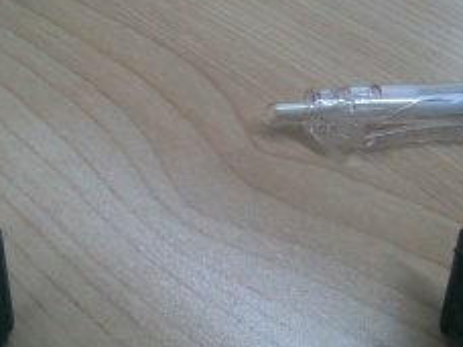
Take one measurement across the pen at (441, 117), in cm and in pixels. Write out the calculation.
Actual size: about 1.5 cm
Edges: (440, 83), (442, 140)
Size in the image = sqrt((442 - 440)^2 + (140 - 83)^2) = 57 px
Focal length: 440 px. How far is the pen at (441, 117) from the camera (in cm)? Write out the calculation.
Depth = focal length * actual size / size in the image = 440 * 1.5 / 57 = 11.6 cm
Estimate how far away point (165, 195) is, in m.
0.11
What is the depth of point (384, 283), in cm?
10.0
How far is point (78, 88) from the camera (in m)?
0.12
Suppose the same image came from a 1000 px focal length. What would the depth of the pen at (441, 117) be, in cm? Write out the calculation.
Depth = focal length * actual size / size in the image = 1000 * 1.5 / 57 = 26.3 cm
